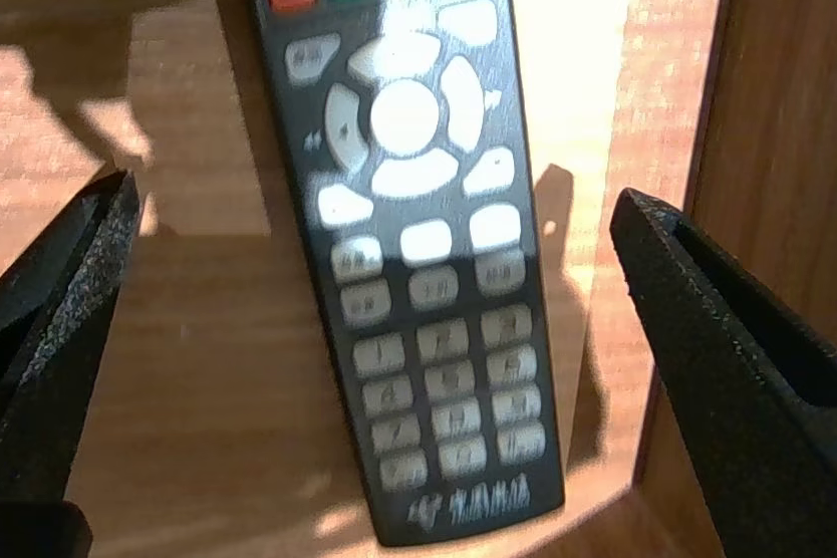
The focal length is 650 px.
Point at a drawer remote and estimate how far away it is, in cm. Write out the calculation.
Pixel: (427, 254)
Opposite edges: (309, 266), (534, 221)
Span in pixels = √((534 − 309)² + (266 − 221)²) = 229 px
True span ≈ 5.2 cm
Distance from the camera = focal length × true span ÷ span in pixels = 650 × 5.2 ÷ 229 = 14.8 cm
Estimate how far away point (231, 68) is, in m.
0.138
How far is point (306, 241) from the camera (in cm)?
14.4
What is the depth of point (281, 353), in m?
0.161
